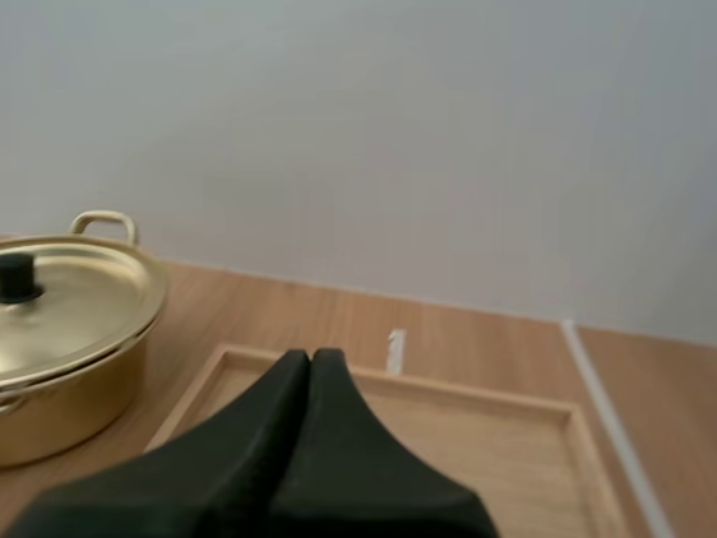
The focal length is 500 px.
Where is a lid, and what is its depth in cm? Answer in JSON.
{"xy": [47, 302], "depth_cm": 29.4}
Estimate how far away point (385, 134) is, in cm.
42.7
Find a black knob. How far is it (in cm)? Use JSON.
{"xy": [13, 269], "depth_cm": 28.4}
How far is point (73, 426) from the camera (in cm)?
28.1
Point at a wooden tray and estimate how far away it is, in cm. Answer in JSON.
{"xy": [521, 449], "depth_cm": 31.8}
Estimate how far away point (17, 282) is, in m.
0.29
